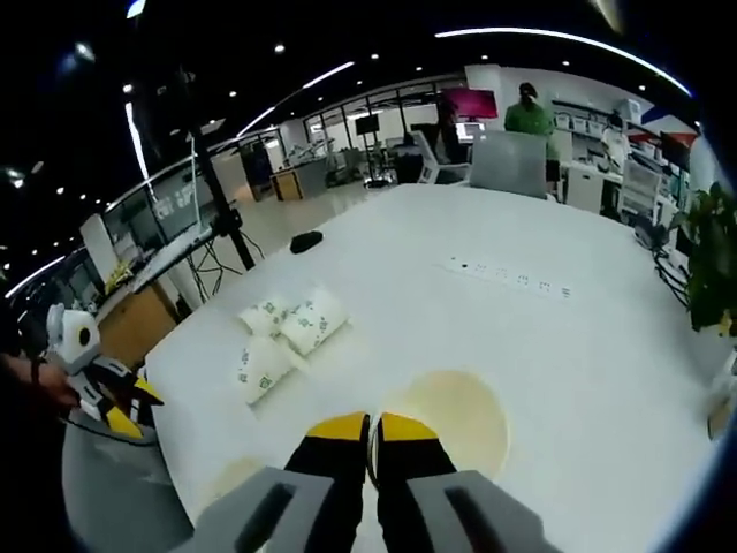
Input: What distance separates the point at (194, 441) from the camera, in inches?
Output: About 8.8 inches.
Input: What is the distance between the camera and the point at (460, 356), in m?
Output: The point at (460, 356) sits about 0.283 meters away.
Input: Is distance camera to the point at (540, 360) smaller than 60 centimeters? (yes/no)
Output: Yes.
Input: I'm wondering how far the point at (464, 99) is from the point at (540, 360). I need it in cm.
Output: It's about 274.6 centimeters.
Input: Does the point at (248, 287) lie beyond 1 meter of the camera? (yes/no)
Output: No.
